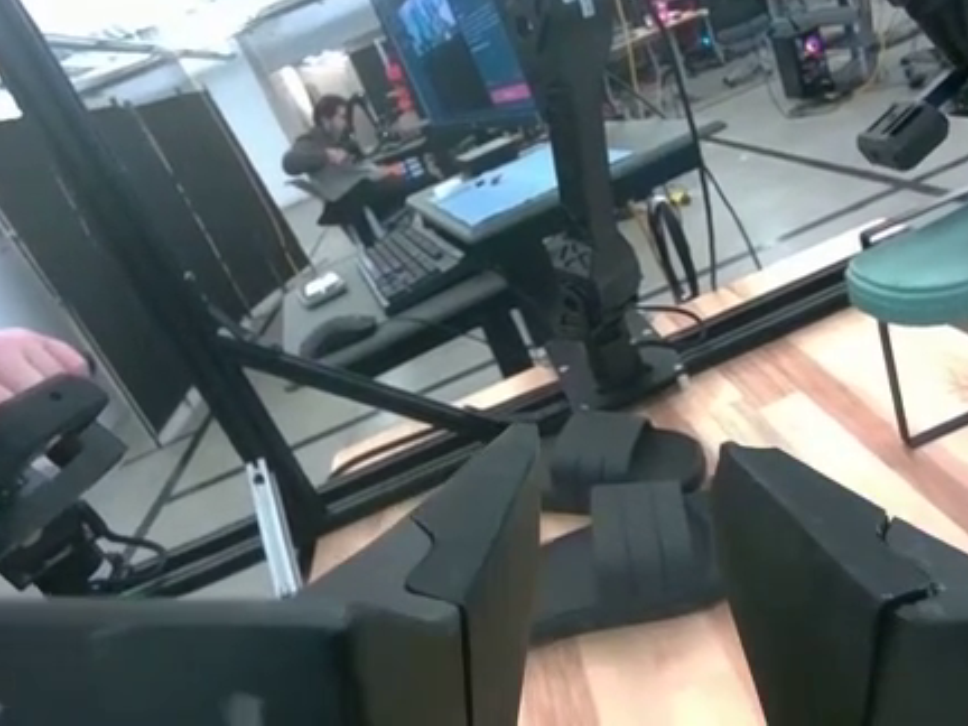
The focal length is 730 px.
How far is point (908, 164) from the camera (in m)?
0.41
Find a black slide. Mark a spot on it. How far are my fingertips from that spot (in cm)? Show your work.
Where the fingertips would meet: at (627, 450), depth ≈ 10.9 cm
Black slide: at (630, 568), depth ≈ 48.9 cm
Ahead = object depth - fingertip depth = 48.9 - 10.9 = 38.0 cm
Right of the fingertips ≈ 3.9 cm
Down from the fingertips ≈ 14.4 cm
Total distance = √(ahead² + right² + down²) = √(38.0² + 3.9² + 14.4²) = 40.8 cm
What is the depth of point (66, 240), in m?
3.39
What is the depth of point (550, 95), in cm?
60.6
